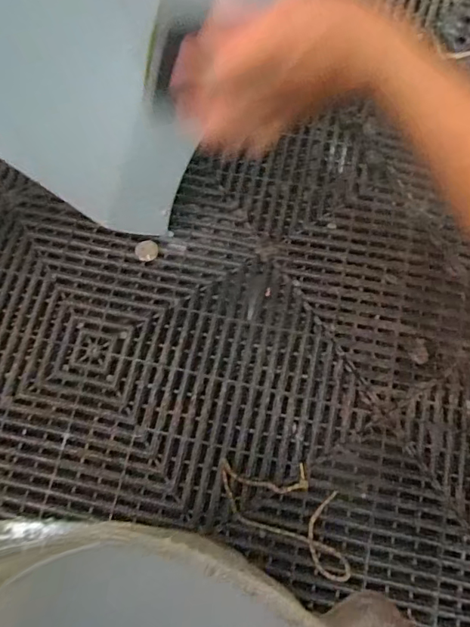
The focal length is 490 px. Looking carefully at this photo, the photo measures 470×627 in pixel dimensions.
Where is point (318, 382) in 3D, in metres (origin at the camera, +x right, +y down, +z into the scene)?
(0.081, 0.067, 0.479)

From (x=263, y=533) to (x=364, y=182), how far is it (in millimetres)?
373

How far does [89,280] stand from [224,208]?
0.16 metres

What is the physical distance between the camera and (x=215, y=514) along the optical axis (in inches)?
17.38

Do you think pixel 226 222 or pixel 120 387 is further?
pixel 226 222

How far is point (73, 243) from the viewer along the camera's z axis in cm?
52.1

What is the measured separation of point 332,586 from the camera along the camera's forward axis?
42.1 cm

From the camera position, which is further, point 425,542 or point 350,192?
point 350,192

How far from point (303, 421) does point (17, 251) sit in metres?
0.34

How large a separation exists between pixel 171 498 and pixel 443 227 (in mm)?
374

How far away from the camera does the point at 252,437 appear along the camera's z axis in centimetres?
46.3

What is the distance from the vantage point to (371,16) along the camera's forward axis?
0.31m

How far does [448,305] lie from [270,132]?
0.864 ft

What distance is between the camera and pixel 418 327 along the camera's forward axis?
0.49 meters

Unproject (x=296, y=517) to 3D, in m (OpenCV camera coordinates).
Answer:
(0.055, 0.181, 0.438)

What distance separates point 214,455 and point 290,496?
0.257ft

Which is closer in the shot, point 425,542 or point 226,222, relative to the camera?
point 425,542

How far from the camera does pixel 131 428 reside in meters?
0.46

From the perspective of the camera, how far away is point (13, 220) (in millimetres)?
528

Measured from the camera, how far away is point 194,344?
1.609ft

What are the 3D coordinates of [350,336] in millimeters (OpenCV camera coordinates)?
(114, 23, 487)
